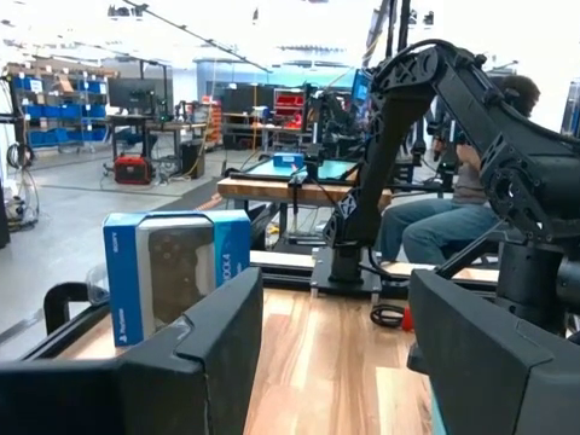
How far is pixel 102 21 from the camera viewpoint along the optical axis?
15.752ft

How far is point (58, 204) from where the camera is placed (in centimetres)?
392.2

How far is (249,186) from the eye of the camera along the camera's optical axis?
5.316 feet

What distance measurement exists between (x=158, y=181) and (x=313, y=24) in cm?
258.9

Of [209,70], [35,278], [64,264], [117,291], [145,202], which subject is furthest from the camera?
[209,70]

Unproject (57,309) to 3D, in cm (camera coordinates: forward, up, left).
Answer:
(58.7, -13.6, 34.0)

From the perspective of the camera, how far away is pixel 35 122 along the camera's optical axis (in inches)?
197.31

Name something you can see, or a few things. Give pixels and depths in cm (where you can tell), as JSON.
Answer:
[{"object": "distant workbench", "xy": [283, 187], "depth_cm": 162.0}, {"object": "seated person", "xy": [467, 207]}]

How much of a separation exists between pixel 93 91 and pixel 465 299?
5.961 meters

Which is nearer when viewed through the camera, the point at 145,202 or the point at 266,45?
the point at 145,202

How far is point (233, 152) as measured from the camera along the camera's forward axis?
5128mm

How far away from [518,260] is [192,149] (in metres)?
4.771

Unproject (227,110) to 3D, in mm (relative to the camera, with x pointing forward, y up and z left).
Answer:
(4933, 1334, 768)

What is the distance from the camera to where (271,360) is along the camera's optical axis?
1.631 feet

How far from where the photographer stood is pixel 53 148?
17.712ft

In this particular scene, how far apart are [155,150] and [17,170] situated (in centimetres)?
163.7

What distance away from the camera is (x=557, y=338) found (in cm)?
6.6

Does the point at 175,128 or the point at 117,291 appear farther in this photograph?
the point at 175,128
